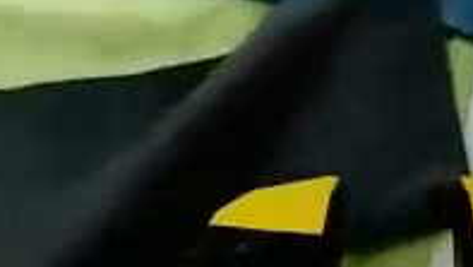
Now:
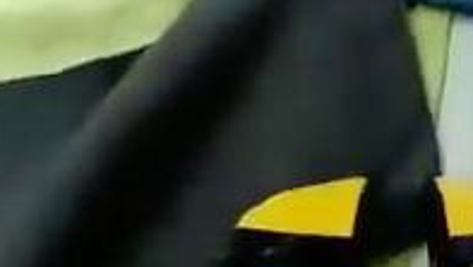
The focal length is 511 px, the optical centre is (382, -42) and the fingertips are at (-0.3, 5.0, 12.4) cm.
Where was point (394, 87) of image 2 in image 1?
[433, 108]
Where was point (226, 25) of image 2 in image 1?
[291, 44]
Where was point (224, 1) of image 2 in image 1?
[289, 23]
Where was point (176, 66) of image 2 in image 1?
[245, 75]
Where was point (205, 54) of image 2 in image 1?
[271, 67]
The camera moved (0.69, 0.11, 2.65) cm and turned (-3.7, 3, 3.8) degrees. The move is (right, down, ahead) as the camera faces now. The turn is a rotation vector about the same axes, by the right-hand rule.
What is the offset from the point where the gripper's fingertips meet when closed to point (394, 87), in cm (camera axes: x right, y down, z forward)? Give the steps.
Match in image 1: (433, 108)
Lens distortion: too large to triangulate
Estimated depth ≈ 13.8 cm
Right of the camera = (x − centre x) × depth ÷ focal length = (394 − 382) × 13.8 ÷ 511 = 0.3 cm
Down from the camera = (y − centre y) × depth ÷ focal length = (87 − (-42)) × 13.8 ÷ 511 = 3.5 cm
Offset = (right, down, depth) − fingertips = (0.3, 3.5, 13.8) − (-0.3, 5.0, 12.4) = (0.6, -1.5, 1.4) cm
Is that point where the fingertips would close? maybe
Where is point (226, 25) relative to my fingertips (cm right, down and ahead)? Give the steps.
Match in image 1: (291, 44)
Lens distortion: too large to triangulate
Estimated depth ≈ 14.0 cm
Right of the camera = (x − centre x) × depth ÷ focal length = (226 − 382) × 14.0 ÷ 511 = -4.3 cm
Down from the camera = (y − centre y) × depth ÷ focal length = (25 − (-42)) × 14.0 ÷ 511 = 1.8 cm
Offset = (right, down, depth) − fingertips = (-4.3, 1.8, 14.0) − (-0.3, 5.0, 12.4) = (-4.0, -3.2, 1.6) cm
Is that point where the fingertips would close? no
